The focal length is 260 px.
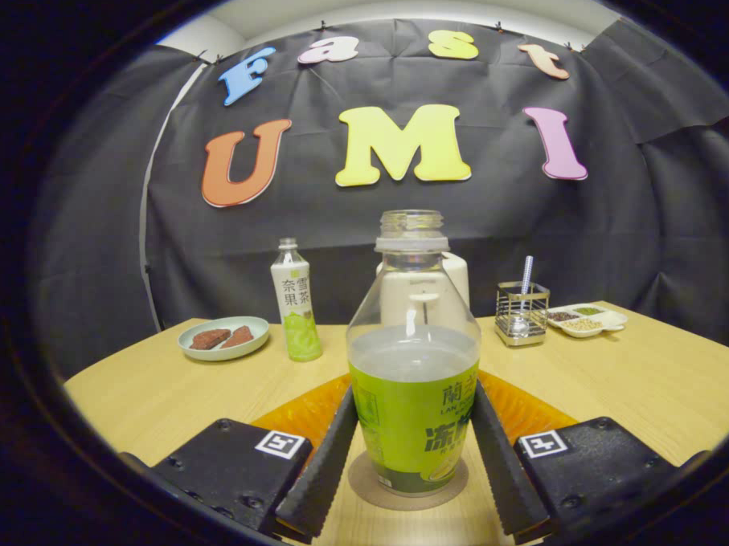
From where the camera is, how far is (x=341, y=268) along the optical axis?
0.605 meters

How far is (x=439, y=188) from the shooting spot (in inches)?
22.07

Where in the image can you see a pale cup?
(458, 275)

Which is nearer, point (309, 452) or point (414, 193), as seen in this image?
point (309, 452)

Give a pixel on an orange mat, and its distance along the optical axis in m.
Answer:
[301,412], 0.102 m

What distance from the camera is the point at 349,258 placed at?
0.600 metres

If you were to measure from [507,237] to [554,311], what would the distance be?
23.1cm

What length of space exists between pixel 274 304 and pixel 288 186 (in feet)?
1.118

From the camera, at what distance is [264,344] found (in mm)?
465

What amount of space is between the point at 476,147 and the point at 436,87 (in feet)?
0.895

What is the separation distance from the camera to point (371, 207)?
58.6 centimetres

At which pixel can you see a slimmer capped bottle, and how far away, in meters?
[296,303], 0.378 meters

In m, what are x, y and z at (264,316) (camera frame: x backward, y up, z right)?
(-0.643, -0.130, -0.271)

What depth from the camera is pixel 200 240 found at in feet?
2.131

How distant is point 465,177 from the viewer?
0.549 metres

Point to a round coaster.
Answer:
(370, 486)

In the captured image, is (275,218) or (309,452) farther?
(275,218)

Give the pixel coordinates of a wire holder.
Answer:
(522, 313)

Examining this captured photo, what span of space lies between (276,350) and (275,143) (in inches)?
23.49

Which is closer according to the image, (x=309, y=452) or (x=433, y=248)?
(x=309, y=452)

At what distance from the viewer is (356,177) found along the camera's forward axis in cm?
58.5

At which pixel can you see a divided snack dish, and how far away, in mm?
(588, 319), 340 mm

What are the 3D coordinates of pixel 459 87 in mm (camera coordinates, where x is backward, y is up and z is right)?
(-531, 635, 238)
